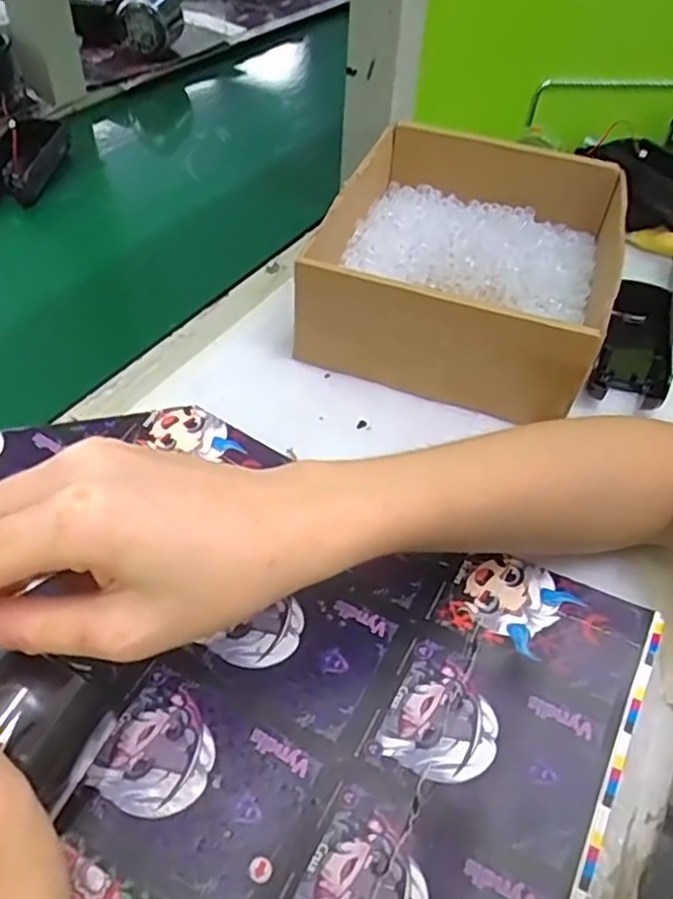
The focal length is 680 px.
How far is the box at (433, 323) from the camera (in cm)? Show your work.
Edge pixels: (305, 247), (606, 335)
Physical span ≈ 20.8 cm
Span in the image = √((606 − 305)² + (335 − 247)²) = 314 px
Depth = focal length × physical span / span in the image = 680 × 20.8 / 314 = 45.0 cm
